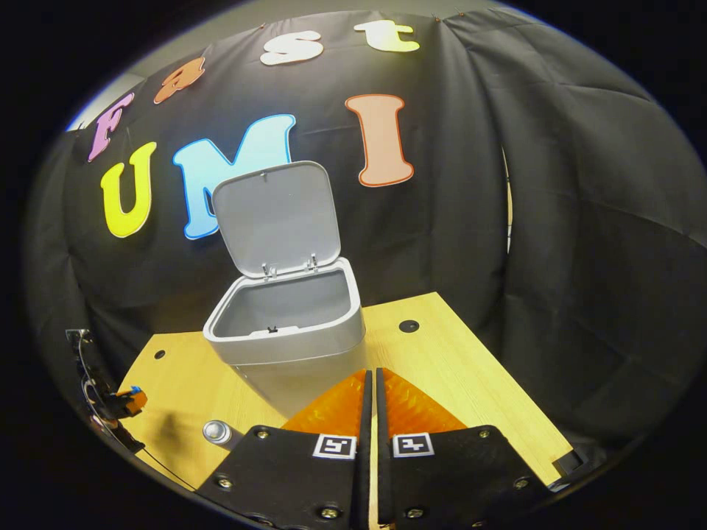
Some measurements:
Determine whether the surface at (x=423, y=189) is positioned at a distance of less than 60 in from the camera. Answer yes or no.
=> Yes.
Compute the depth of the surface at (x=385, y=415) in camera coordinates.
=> Somewhere near 83 mm.
